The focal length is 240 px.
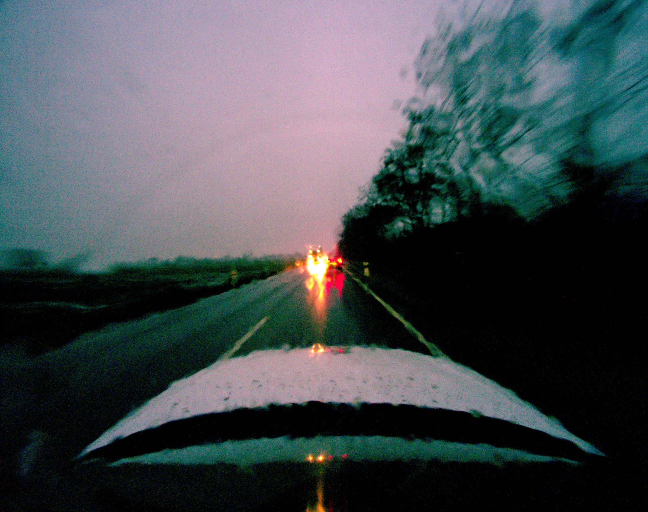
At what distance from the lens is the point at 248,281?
17482 millimetres

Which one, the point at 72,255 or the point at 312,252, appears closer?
the point at 72,255

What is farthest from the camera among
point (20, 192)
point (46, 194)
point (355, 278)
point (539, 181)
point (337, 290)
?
point (337, 290)

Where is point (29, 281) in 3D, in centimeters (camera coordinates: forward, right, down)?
(730, -901, 81)

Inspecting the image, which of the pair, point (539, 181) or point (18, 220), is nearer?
point (18, 220)

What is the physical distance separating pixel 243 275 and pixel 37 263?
11455mm

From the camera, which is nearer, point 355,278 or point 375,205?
point 355,278

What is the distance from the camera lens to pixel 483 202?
517 inches

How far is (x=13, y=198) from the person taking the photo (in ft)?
23.2

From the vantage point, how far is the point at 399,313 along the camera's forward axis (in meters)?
6.18

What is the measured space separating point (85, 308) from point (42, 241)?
11.7 m

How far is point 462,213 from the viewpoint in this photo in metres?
12.8

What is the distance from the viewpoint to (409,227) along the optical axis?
27.8 metres

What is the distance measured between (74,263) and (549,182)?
2154 centimetres

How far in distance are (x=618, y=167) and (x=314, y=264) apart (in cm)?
4949

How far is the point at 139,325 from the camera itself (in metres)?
6.32

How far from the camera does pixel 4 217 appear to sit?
7.00 meters

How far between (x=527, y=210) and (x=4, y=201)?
18.7 m

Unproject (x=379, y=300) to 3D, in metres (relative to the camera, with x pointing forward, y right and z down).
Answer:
(8.39, 1.76, 1.57)

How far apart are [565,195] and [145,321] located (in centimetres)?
1745

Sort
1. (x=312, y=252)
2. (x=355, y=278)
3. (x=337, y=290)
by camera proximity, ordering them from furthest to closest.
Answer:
(x=312, y=252) > (x=337, y=290) > (x=355, y=278)

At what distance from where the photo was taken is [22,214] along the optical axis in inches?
285

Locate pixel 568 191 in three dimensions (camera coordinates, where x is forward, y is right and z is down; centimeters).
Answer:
(1077, 1064, -277)
